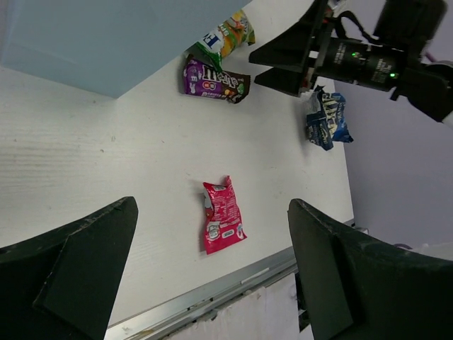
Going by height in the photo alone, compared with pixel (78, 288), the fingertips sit higher.
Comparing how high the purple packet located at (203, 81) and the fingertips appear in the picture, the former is higher.
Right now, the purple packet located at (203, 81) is 300 millimeters from the gripper tips.
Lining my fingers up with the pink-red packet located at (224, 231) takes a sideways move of 9 millimeters right.
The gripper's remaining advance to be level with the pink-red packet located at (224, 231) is 111 millimeters.
